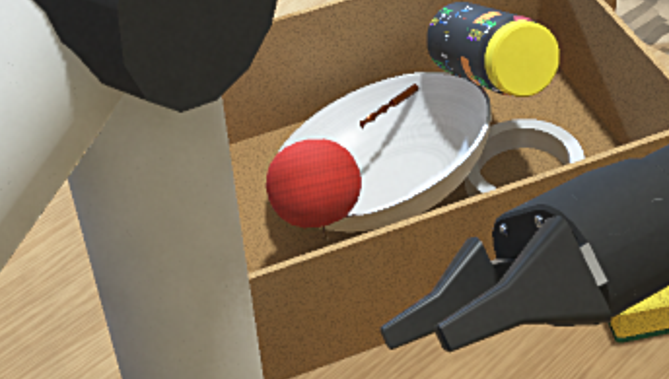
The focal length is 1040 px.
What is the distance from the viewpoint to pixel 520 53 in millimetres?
751

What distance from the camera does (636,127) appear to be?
32.92 inches

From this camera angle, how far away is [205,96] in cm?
37.8

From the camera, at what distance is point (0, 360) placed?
814 mm

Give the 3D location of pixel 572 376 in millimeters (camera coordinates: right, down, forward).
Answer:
(167, 130, 736)

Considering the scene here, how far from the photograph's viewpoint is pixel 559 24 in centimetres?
92.2

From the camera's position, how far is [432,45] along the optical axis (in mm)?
843

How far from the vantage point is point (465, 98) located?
0.86 metres

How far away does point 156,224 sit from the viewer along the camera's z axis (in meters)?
0.42

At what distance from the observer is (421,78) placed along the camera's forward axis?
35.17 inches
